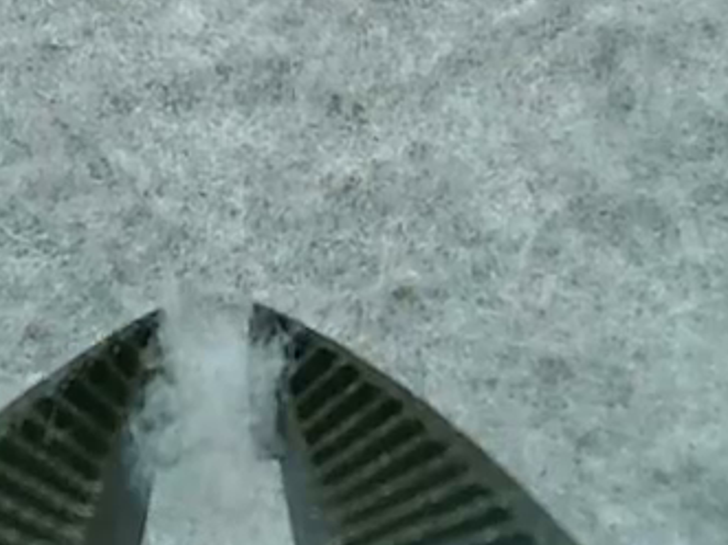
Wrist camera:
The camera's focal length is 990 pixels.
Point (x=491, y=225) has a depth from the camera of 16.5 cm.
In the real scene, point (x=348, y=198) and point (x=260, y=14) are separated by 3.7 cm, point to point.
In this image, the depth of point (x=348, y=198) is roughly 16.5 cm.
The range from the camera to point (x=260, y=14) is 17.0 cm.
Between point (x=491, y=225) and point (x=537, y=179), the distance is 1.1 cm.
From the camera, point (x=603, y=324) is more distant than point (x=34, y=471) by 6.3 cm.
Point (x=537, y=179) appears at a camera distance of 16.7 cm.
Point (x=467, y=62) is at a depth of 17.0 cm.
